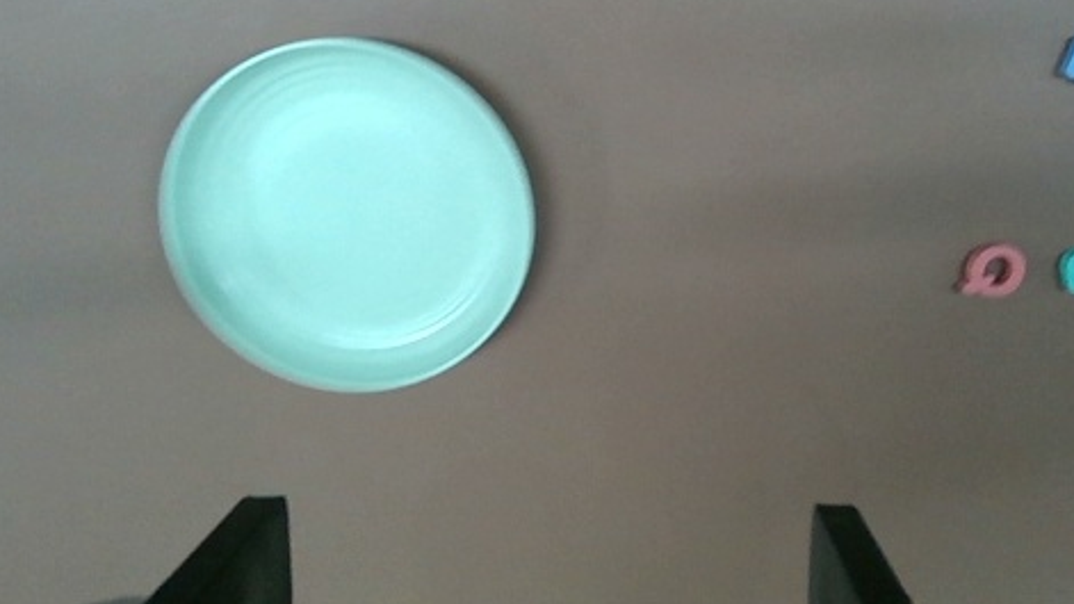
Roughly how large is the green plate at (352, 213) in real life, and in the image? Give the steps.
Real size: about 20.1 cm
Opposite edges: (160, 215), (532, 215)
Apparent size = 532 - 160 = 372 px
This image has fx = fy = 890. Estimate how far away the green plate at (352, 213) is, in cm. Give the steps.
Distance = focal length * real size / apparent size = 890 * 20.1 / 372 = 48.1 cm
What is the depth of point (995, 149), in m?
0.51
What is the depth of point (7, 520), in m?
0.55
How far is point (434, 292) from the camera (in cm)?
51.5
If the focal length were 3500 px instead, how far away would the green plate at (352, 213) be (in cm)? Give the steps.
Distance = focal length * real size / apparent size = 3500 * 20.1 / 372 = 189.1 cm
